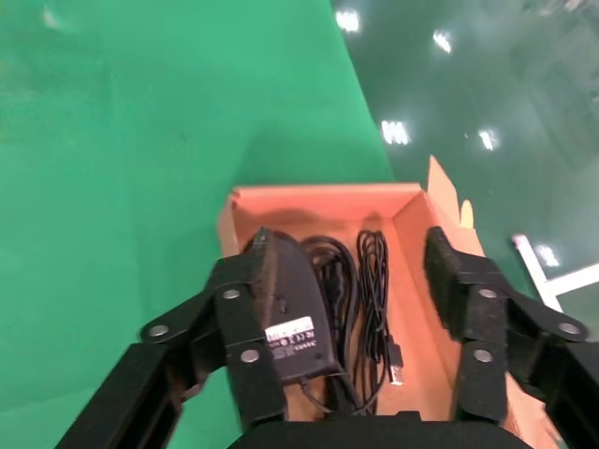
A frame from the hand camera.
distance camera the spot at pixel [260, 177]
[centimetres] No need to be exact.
40 cm.
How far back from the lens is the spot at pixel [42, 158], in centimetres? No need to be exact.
32 cm.
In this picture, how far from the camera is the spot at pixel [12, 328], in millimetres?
259 mm.
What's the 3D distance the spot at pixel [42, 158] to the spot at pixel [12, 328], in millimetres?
129 mm.
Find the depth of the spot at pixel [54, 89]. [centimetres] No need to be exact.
35 cm.
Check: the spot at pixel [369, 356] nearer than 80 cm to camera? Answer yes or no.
Yes.
